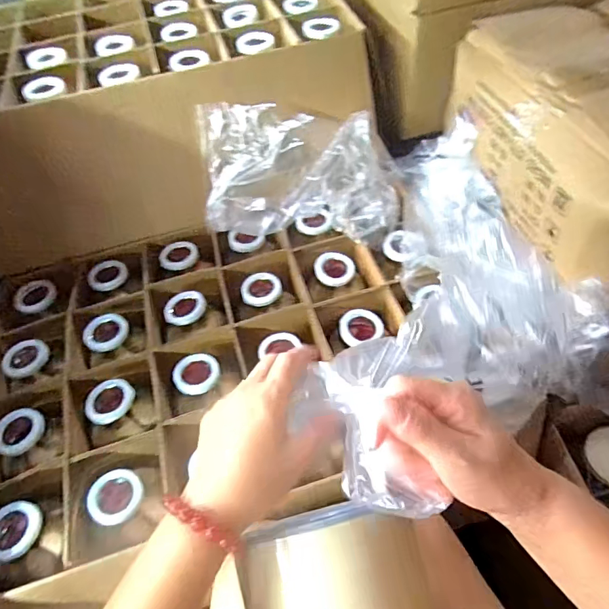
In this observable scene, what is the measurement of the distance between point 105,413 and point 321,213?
42.8 centimetres

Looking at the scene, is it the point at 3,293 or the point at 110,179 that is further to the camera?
the point at 110,179

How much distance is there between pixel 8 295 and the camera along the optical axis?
26.79 inches

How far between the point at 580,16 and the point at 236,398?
76.7 centimetres

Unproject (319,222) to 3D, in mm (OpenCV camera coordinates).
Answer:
(25, -132, 765)

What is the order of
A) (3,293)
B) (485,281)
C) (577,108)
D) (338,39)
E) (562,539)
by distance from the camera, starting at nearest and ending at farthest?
(562,539) < (485,281) < (577,108) < (3,293) < (338,39)

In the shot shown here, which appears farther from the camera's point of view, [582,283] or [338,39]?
[338,39]

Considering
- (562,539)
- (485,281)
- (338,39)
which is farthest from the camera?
(338,39)

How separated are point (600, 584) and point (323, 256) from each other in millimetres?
508

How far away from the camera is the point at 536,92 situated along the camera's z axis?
0.607 m

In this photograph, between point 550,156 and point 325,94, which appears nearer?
point 550,156

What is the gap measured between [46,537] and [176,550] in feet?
1.066

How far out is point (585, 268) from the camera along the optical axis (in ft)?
1.839

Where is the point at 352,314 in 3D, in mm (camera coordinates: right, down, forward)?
(64, 14, 637)

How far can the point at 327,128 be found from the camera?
759 millimetres

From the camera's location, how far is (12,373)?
2.016ft

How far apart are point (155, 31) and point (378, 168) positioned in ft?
1.491

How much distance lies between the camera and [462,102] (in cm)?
72.7

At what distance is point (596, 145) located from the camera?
1.740 ft

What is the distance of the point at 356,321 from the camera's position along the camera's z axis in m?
0.638

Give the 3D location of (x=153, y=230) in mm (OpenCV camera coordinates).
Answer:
(-270, -134, 848)

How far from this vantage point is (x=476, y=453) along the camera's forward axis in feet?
0.875

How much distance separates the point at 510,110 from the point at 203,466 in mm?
594
